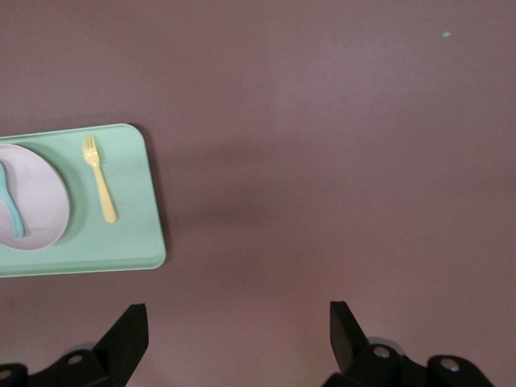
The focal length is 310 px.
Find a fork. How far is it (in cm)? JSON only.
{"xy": [101, 189], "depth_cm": 54.9}
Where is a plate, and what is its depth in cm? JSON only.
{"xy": [41, 201], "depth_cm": 56.3}
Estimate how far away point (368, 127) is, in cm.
48.8
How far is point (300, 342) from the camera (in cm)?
60.8
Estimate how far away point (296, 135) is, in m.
0.500
